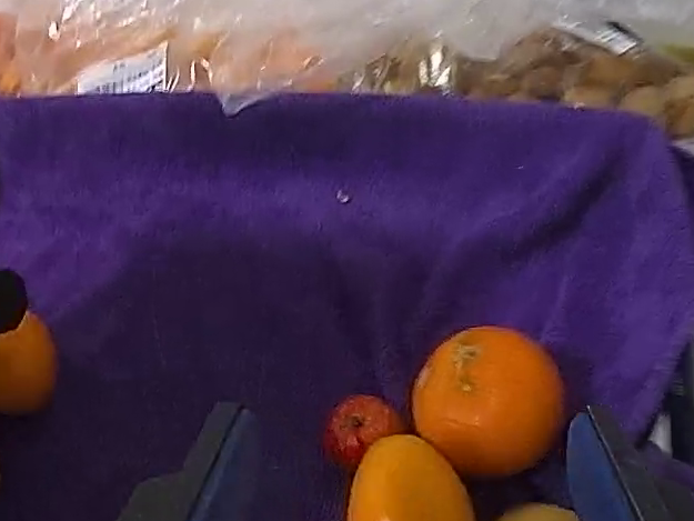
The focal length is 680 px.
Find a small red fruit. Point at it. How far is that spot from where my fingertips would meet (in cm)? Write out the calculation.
Where the fingertips would meet: at (418, 432), depth ≈ 12.9 cm
Small red fruit: at (358, 423), depth ≈ 18.2 cm
Forward = object depth - fingertip depth = 18.2 - 12.9 = 5.3 cm
Right of the fingertips ≈ -1.6 cm
Down from the fingertips ≈ 1.3 cm
Straight-line distance = √(forward² + right² + down²) = √(5.3² + (-1.6)² + 1.3²) = 5.7 cm
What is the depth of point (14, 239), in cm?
26.8
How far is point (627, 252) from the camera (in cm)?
21.8
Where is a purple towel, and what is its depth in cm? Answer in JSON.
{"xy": [278, 258], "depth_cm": 25.0}
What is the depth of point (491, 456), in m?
0.167
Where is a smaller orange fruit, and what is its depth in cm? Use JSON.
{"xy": [12, 363], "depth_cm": 19.2}
